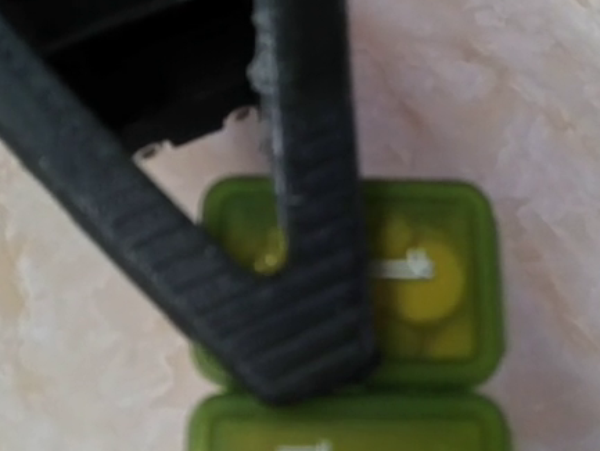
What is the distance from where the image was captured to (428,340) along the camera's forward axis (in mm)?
85

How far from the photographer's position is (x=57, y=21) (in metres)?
0.090

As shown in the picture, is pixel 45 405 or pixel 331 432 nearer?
pixel 331 432

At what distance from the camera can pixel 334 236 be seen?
0.269 feet

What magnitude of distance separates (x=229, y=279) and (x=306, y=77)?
0.084ft

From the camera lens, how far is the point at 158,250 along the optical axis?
79 millimetres

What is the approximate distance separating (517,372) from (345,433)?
178mm

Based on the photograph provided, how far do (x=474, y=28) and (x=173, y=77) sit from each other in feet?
0.827

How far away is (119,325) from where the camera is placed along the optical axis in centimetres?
23.0

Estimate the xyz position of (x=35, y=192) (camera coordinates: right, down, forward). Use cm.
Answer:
(-9.8, -1.2, 25.3)

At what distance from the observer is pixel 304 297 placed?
0.080 m

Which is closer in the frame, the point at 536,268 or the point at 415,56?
the point at 536,268

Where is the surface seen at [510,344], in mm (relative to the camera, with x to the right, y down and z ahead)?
(76, 43, 248)

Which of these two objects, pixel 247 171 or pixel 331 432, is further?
pixel 247 171

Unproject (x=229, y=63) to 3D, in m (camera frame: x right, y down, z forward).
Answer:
(-0.014, -0.031, 0.133)

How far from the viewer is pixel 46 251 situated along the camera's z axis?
241 mm

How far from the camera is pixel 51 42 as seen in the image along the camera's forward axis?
0.092 metres

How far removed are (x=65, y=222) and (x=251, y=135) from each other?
3.20 inches

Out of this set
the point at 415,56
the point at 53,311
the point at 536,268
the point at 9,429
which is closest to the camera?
the point at 9,429

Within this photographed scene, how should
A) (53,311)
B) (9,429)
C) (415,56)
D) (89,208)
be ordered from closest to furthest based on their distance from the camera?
(89,208) < (9,429) < (53,311) < (415,56)

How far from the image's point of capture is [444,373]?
0.084 m

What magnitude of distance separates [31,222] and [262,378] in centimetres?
19.2
